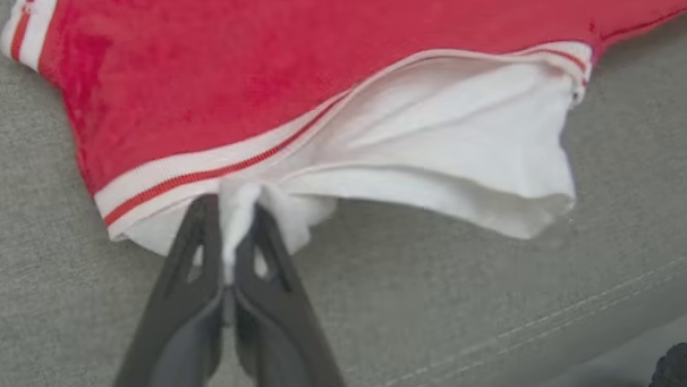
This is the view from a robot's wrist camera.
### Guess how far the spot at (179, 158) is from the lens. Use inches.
Estimated at 6.9 in.

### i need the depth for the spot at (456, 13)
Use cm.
24.1 cm, roughly.

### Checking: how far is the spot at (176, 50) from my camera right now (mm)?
About 196 mm.

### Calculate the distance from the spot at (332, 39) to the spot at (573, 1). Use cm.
roughly 11.6 cm

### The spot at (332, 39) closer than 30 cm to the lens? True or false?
true

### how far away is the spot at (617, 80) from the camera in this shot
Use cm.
It's about 28.0 cm away.

